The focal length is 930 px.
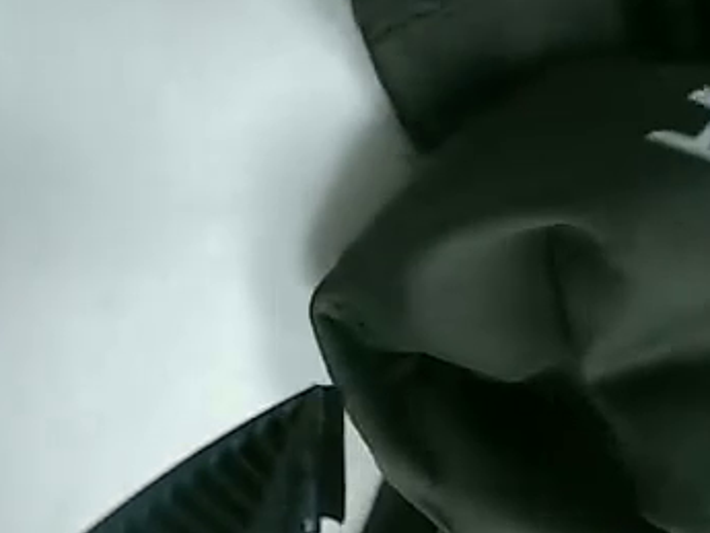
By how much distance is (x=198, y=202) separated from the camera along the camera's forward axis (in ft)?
0.697

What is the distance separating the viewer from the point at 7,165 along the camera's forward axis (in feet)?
0.683

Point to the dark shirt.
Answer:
(684, 305)

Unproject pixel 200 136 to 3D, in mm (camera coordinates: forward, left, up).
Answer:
(211, 35, 29)

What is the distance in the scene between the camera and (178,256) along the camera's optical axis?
0.213 metres

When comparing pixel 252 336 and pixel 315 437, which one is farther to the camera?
pixel 252 336

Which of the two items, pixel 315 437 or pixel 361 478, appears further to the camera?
pixel 361 478

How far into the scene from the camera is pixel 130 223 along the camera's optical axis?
0.694ft

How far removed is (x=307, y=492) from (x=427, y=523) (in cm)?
10.1

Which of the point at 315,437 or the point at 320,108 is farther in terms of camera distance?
the point at 320,108

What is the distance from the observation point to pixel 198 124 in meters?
0.211

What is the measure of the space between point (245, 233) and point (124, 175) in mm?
30

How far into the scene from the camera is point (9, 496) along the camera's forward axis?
21.6 cm

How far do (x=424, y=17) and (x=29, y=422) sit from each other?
0.127 m

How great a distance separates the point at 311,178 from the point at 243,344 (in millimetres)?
42

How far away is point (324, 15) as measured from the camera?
0.211 meters

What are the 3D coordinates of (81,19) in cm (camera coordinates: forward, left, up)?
(20.6, 5.9, 5.4)

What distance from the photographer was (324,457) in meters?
0.127
